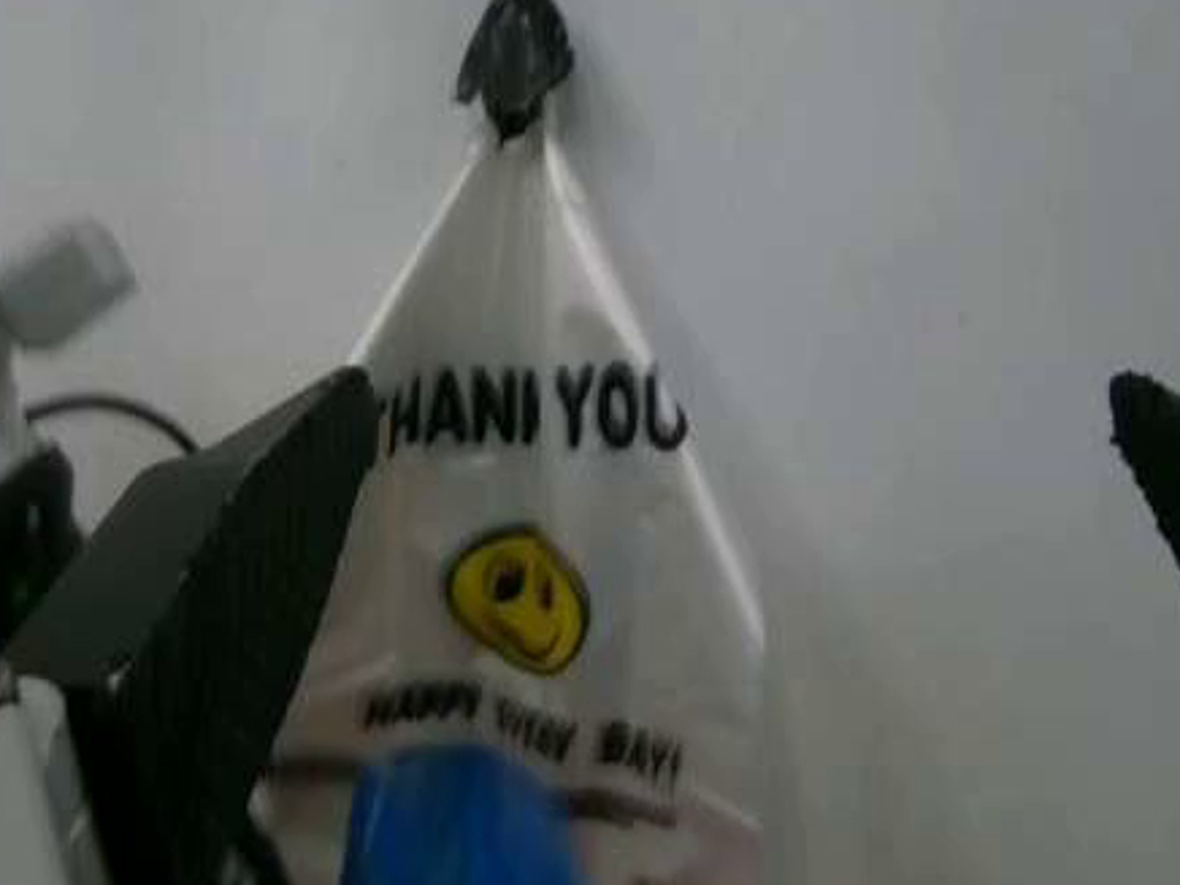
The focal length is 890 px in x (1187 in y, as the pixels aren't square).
Prompt: In the real world, how wide is the yellow smiley, in centimeters?
Response: 8.7

Prompt: At what distance from the camera does the yellow smiley appear, in centimeters?
Response: 52.8

